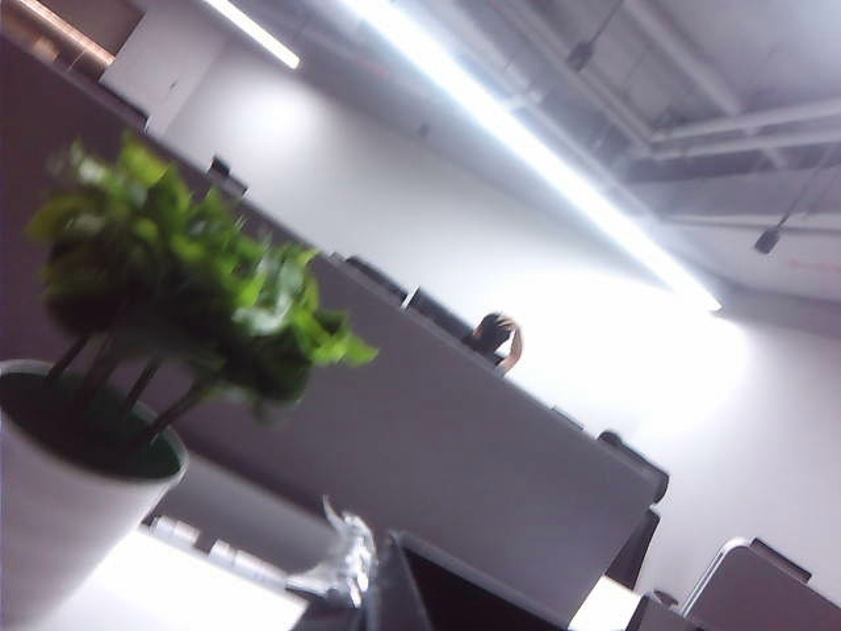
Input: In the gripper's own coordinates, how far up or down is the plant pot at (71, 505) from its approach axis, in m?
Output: Down by 0.221 m
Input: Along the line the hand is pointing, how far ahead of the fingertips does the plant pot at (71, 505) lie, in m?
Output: About 0.219 m
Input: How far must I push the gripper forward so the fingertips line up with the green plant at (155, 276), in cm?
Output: About 28.6 cm
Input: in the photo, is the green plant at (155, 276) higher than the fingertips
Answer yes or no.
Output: Yes
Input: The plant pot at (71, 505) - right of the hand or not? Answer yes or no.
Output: No
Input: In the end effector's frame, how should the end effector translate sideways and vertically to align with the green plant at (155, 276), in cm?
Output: Left by 17.2 cm and down by 8.6 cm
